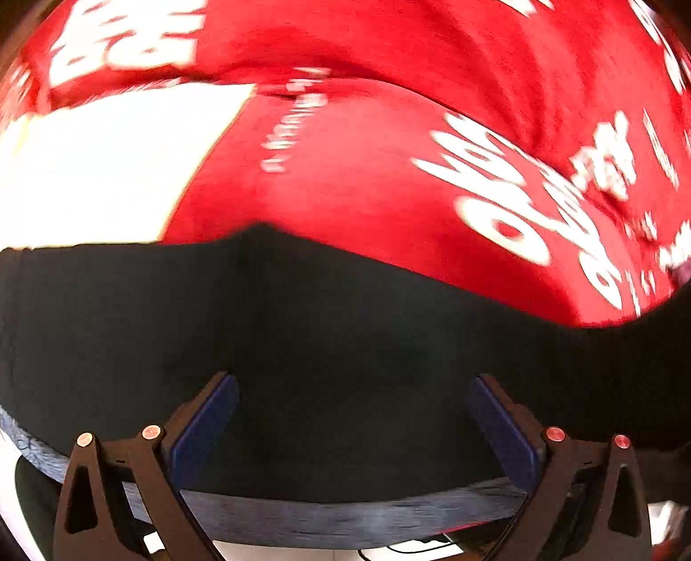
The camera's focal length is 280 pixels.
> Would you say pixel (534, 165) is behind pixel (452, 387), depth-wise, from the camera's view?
Yes.
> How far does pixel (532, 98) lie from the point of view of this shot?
About 27.5 centimeters.
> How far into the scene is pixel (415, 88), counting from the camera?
About 31.3 centimeters.
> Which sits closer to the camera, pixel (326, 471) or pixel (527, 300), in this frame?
Pixel (326, 471).
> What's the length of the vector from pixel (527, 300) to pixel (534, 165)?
About 31.6 centimeters.
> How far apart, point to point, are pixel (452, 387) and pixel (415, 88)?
About 37.7 centimeters.
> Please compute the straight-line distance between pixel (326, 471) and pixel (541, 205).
About 39.0 centimeters.
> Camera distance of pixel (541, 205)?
About 29.8 centimeters.
